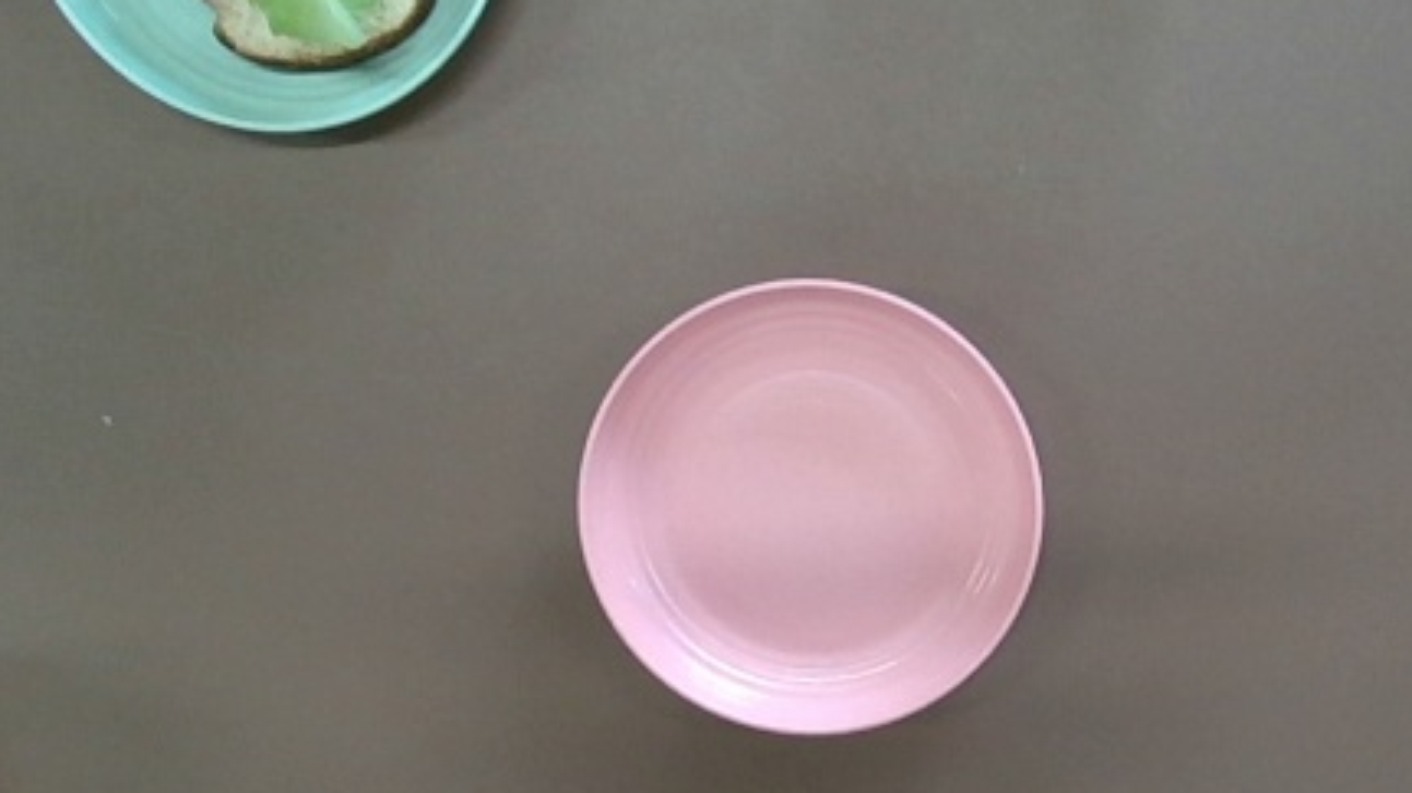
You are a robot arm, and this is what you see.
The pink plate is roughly 19.8 centimeters across.
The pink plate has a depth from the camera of 56.1 centimeters.
